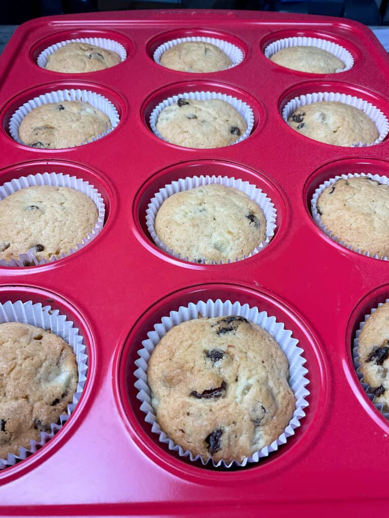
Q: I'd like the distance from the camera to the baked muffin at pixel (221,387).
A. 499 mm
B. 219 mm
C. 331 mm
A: B.
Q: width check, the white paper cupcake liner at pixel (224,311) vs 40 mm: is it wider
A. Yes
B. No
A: A.
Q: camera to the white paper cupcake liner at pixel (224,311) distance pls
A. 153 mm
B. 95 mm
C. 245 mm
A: C.
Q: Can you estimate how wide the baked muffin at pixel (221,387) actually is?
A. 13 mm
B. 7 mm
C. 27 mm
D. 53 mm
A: D.
